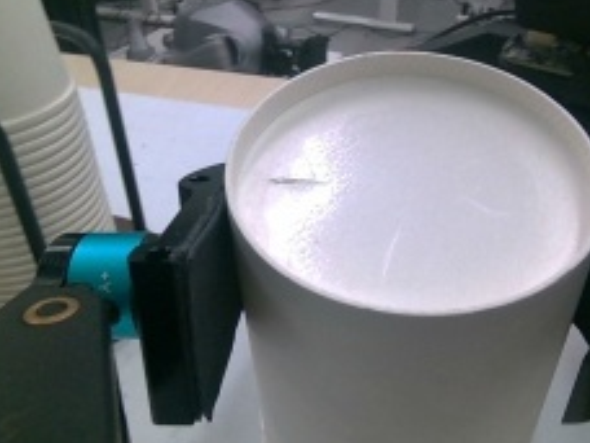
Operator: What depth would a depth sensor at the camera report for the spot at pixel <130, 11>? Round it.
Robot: Roughly 2.6 metres
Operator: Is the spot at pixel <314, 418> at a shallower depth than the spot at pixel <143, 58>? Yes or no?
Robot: Yes
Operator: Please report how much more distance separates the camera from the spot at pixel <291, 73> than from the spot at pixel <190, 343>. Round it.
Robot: Roughly 1.9 metres
